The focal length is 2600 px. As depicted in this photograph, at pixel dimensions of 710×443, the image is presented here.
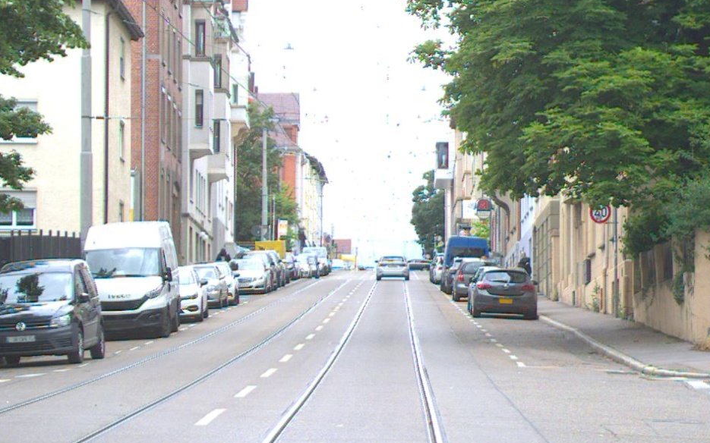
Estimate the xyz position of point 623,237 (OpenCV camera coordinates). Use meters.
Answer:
(7.48, 0.45, 72.37)

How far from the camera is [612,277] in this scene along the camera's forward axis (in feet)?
247

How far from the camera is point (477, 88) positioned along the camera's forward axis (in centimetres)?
5865

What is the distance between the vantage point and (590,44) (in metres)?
52.2

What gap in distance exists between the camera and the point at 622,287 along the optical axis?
71.6m

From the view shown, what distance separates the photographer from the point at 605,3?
51.5 metres

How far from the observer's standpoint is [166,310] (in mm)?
57327

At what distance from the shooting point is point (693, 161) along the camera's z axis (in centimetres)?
5171

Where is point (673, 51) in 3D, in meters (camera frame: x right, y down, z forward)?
(6.21, -3.28, 50.58)

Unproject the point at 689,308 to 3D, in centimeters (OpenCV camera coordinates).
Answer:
(689, 178, 5347)

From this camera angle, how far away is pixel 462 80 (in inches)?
2301

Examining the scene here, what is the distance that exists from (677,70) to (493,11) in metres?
4.84

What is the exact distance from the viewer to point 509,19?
53595mm
